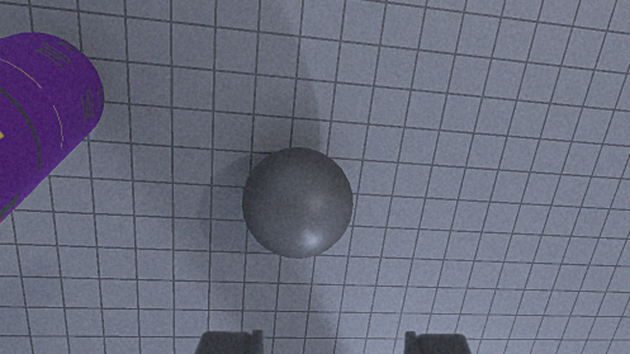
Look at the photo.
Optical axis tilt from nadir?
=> about 22 deg
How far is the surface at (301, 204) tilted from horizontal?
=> about 22 deg
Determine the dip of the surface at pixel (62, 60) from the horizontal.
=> about 90 deg
